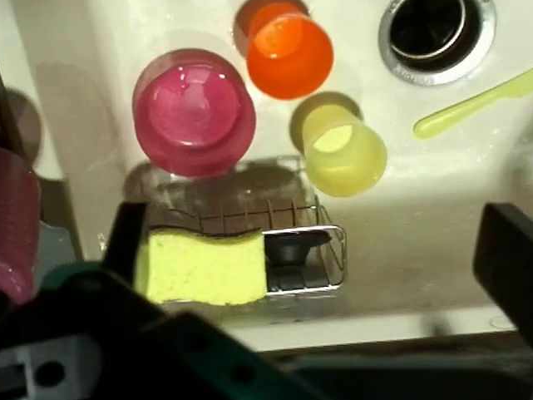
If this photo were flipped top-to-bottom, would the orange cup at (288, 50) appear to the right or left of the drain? left
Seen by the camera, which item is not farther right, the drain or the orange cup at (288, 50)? the orange cup
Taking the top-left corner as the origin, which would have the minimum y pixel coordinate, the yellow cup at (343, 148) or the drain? the drain
